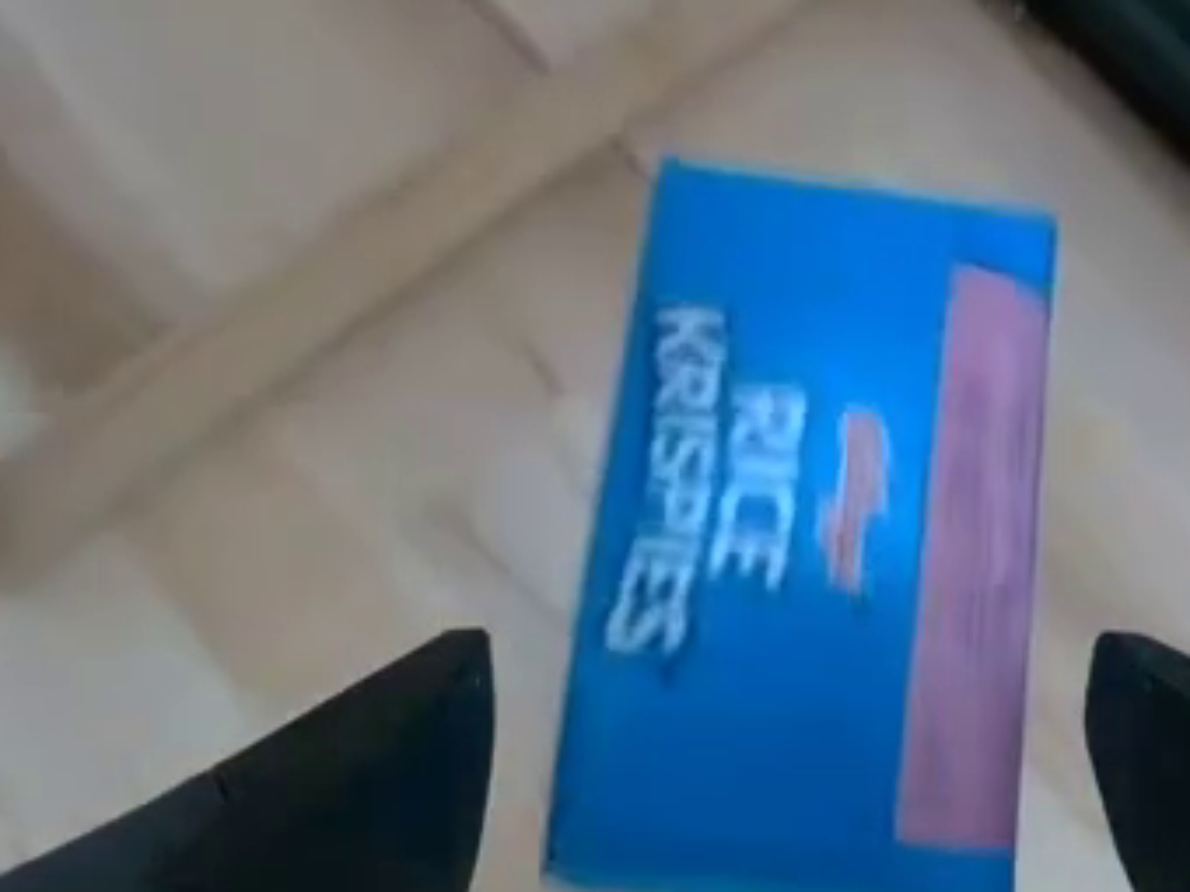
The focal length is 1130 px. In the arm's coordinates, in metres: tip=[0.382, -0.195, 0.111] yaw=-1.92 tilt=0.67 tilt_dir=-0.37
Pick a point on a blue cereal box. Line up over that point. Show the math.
Blue cereal box: pixel (799, 655)
Where the gripper would land: (795, 681)
Error right in the image ≈ 0.000 m
Error up in the image ≈ 0.001 m
Image right, in the arm's axes = (cos(yaw), sin(yaw)) = (cos(-1.92), sin(-1.92)) = (-0.342, -0.940)
Image up, in the arm's axes = (-sin(yaw), cos(yaw)) = (0.940, -0.342)
Move = error right · image right + error up · image up = 0.000 · (-0.342, -0.940) + 0.001 · (0.940, -0.342) = (0.001, 0.000) m
Goal = tip + move = (0.382, -0.195) + (0.001, 0.000) = (0.383, -0.195) m
Distance to move = √(0.001² + 0.000²) = 0.001 m
Lined up already (within 0.02 m)? 0.001 < 0.02, so yes
